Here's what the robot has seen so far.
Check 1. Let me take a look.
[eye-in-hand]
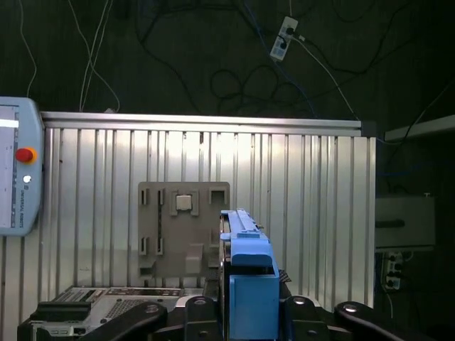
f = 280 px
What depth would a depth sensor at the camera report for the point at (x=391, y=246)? 3.7 ft
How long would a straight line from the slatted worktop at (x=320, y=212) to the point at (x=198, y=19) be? 4.2 ft
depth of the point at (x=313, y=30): 4.9 ft
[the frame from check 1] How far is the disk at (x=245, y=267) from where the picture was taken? 0.4 ft
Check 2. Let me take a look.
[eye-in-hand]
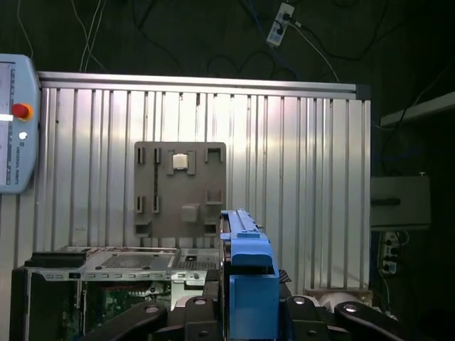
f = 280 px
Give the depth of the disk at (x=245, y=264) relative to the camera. 0.4 ft
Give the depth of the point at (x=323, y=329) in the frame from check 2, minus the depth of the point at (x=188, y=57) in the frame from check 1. -4.6 ft
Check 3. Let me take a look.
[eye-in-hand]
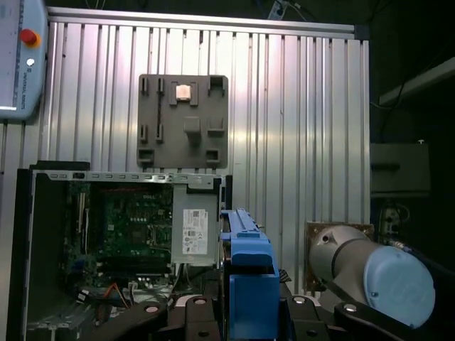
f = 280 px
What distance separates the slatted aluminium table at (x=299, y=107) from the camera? 2.2 ft
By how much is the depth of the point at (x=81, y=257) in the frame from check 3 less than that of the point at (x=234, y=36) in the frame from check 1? 2.9 ft
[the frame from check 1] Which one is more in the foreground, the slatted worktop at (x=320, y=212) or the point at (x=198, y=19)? The slatted worktop at (x=320, y=212)
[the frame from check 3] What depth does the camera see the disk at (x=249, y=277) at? 0.4 ft
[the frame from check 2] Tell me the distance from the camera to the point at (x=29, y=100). 1.9 ft
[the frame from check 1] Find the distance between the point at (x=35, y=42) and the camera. 4.8 ft
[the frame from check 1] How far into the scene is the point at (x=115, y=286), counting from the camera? 2.1 ft
